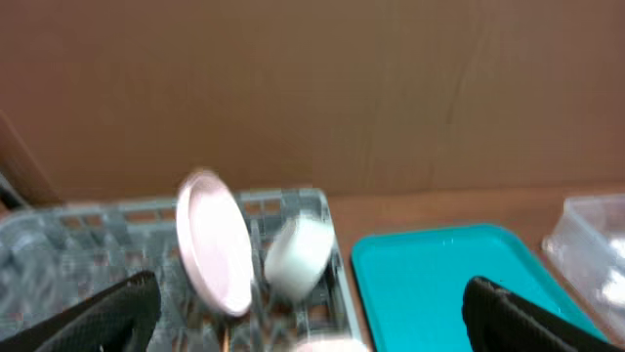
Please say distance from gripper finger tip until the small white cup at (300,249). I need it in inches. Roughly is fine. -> 12 inches.
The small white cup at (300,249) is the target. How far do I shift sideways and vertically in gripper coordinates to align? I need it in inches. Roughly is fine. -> Left: 1 inch / down: 7 inches.
